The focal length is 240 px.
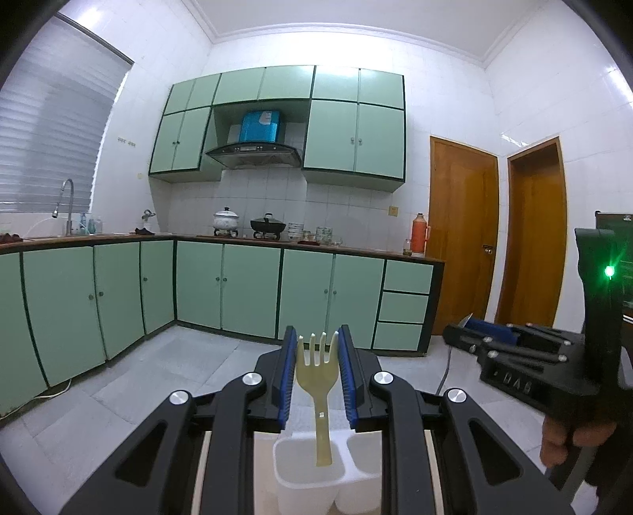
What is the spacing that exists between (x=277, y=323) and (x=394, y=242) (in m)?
1.276

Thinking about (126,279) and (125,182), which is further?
(125,182)

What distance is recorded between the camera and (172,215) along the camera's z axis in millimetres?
2296

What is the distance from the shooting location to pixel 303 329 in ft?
5.866

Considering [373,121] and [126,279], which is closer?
[126,279]

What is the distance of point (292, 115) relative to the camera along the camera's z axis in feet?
6.378

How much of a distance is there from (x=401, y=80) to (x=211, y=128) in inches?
69.45

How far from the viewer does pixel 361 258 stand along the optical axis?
1.682m

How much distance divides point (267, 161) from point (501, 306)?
278.8 centimetres

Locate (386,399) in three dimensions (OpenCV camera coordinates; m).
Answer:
(0.023, 0.043, 0.070)

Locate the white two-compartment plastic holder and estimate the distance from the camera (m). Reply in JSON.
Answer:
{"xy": [313, 472], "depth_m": 0.187}

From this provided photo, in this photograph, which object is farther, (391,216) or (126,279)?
(391,216)

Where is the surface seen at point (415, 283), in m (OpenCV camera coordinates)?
(0.728, 0.096, 1.673)

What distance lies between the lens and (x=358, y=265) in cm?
169.1

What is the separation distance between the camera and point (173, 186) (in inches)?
88.92

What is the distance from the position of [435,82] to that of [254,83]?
1.990 meters

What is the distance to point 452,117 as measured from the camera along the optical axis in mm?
1960

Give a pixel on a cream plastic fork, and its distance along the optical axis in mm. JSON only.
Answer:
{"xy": [317, 372], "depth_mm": 120}

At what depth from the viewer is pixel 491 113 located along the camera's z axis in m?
1.888
